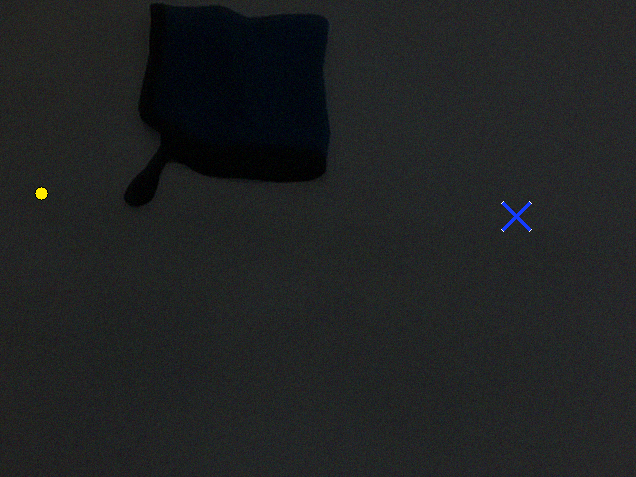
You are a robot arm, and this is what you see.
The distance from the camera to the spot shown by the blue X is 56.0 cm.
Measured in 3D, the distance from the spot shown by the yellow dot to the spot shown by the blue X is 27.1 cm.
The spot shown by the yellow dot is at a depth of 55.7 cm.
